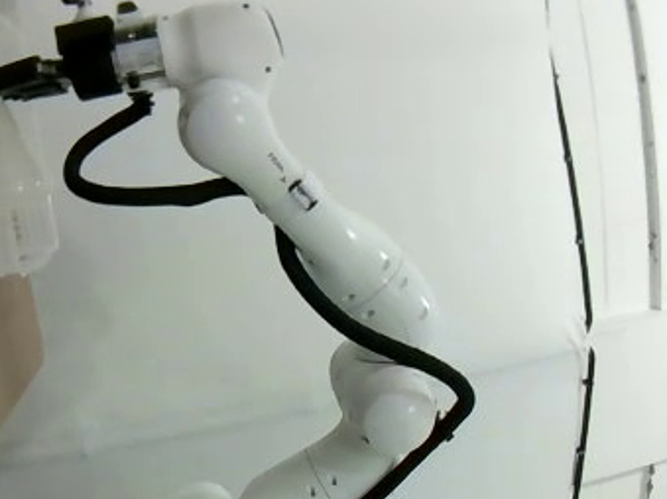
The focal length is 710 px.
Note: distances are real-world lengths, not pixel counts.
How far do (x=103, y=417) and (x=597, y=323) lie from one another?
1.237m

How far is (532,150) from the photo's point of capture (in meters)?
1.580

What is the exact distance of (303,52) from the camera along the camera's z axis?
1.489m

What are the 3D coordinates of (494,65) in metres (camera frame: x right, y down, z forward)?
(0.365, -0.411, 1.537)

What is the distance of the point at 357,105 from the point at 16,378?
95.9 centimetres

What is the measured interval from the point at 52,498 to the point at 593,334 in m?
1.433

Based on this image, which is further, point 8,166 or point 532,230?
point 532,230

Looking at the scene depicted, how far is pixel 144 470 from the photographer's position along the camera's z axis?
5.521 feet

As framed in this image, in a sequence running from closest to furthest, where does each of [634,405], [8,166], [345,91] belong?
[8,166] → [345,91] → [634,405]

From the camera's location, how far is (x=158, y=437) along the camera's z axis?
1670mm

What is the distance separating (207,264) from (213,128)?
92.8 cm

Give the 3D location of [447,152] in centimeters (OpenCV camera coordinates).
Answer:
(25.4, -21.6, 156.2)

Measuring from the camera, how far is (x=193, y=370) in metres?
1.644

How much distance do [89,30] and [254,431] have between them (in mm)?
1193

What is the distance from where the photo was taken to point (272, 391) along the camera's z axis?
5.482 feet

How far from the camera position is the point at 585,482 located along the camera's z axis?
1.768 m

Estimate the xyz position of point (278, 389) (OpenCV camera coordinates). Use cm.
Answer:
(-12.8, 33.4, 167.3)

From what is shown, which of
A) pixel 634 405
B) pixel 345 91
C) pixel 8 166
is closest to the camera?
pixel 8 166

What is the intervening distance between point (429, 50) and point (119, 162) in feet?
2.390

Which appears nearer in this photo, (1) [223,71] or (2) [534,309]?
(1) [223,71]

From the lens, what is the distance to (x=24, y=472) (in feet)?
5.386

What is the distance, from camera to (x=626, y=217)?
1.635 m
